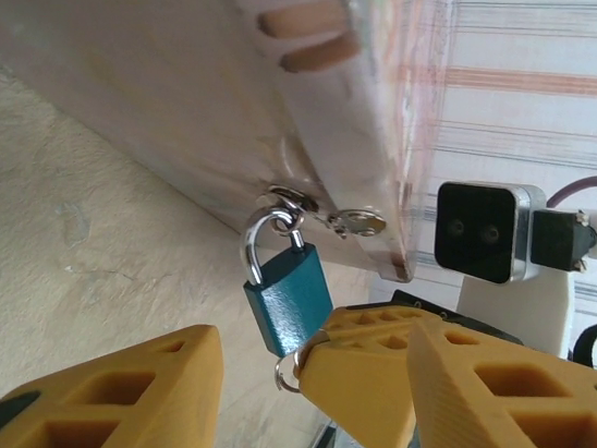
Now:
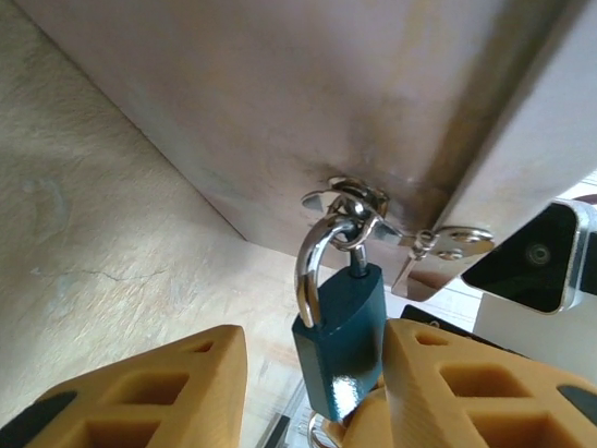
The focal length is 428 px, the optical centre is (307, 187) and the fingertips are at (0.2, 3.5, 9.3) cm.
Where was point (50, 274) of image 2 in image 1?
[79, 271]
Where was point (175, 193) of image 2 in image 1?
[175, 211]
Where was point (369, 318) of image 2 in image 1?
[304, 279]
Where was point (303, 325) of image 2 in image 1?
[249, 284]
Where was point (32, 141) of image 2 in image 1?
[58, 178]
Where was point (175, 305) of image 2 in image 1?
[188, 304]
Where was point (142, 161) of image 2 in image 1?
[143, 187]
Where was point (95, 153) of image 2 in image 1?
[104, 183]
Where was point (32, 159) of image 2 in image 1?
[59, 191]
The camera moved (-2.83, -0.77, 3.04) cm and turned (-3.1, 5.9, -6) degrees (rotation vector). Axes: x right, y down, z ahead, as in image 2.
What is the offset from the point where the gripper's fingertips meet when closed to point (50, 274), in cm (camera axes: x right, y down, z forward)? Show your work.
In image 1: (79, 271)
Lens distortion: small
Without the rotation = (79, 271) rotated by (3.1, -5.9, 6) degrees = (14, 224)
Parallax in y = 224 - 274 = -50 px
Pixels from centre = 224 - 187 = 37 px
Depth = (focal length * move down - pixels from centre * move ahead) / parallax = (428 * (-0.77) - 37 * 3.04) / (-50) = (-329.56 - 112.48) / (-50) = -442.04 / (-50) = 8.8 cm
Right of the camera = (x - centre x) * depth / focal length = (50 - 307) * 8.8 / 428 = -5.3 cm
Down from the camera = (y - centre y) * depth / focal length = (274 - 187) * 8.8 / 428 = 1.8 cm
Offset = (right, down, depth) - fingertips = (-5.3, 1.8, 8.8) - (0.2, 3.5, 9.3) = (-5.5, -1.7, -0.5) cm
Would the fingertips close on that exact spot? no
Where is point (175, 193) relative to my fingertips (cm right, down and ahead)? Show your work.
In image 1: (175, 211)
Lens distortion: small
Without the rotation = (175, 211) rotated by (3.1, -5.9, 6) degrees = (125, 172)
Parallax in x = 125 - 175 = -50 px
Pixels from centre = 125 - 307 = -182 px
Depth = (focal length * move right - pixels from centre * move ahead) / parallax = (428 * (-2.83) - (-182) * 3.04) / (-50) = (-1211.24 - (-553.28)) / (-50) = -657.96 / (-50) = 13.2 cm
Right of the camera = (x - centre x) * depth / focal length = (175 - 307) * 13.2 / 428 = -4.1 cm
Down from the camera = (y - centre y) * depth / focal length = (193 - 187) * 13.2 / 428 = 0.2 cm
Offset = (right, down, depth) - fingertips = (-4.1, 0.2, 13.2) - (0.2, 3.5, 9.3) = (-4.3, -3.3, 3.9) cm
Would the fingertips close on that exact spot? no
